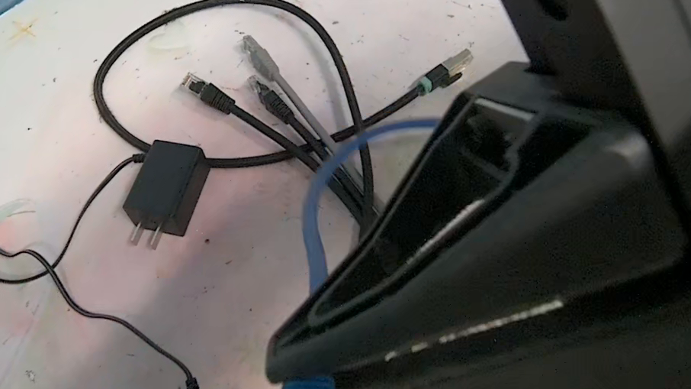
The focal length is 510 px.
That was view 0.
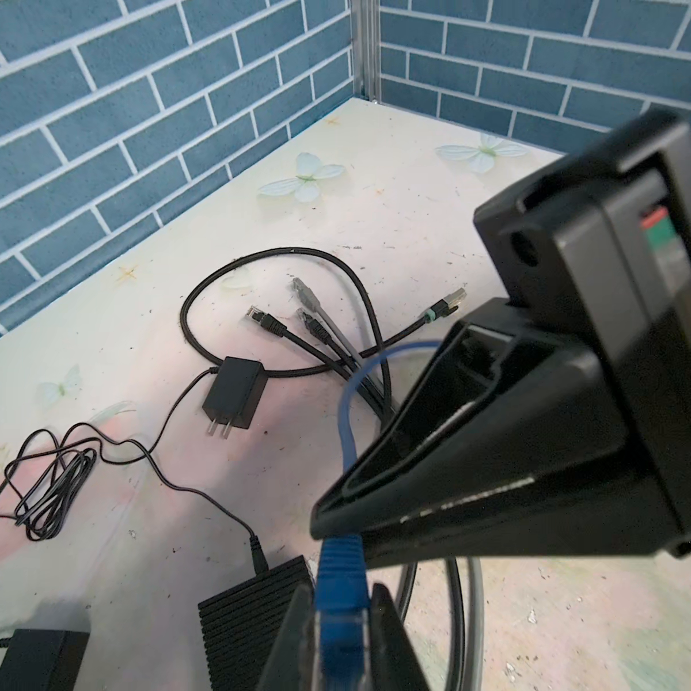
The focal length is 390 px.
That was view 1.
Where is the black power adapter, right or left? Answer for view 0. Left
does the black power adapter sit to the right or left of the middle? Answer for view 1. Left
